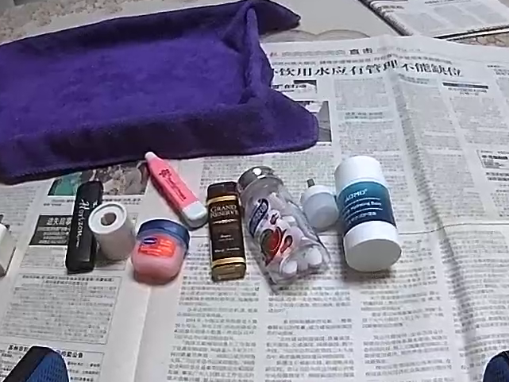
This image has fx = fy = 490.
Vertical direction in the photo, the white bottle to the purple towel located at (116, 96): up.
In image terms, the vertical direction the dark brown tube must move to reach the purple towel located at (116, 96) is up.
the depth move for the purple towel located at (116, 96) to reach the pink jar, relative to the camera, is closer
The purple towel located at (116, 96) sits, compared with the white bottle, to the left in the photo.
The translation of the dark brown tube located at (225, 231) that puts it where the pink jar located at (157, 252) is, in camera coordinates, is 0.04 m left, 0.01 m down and 0.02 m back.
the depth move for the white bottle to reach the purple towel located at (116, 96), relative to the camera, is farther
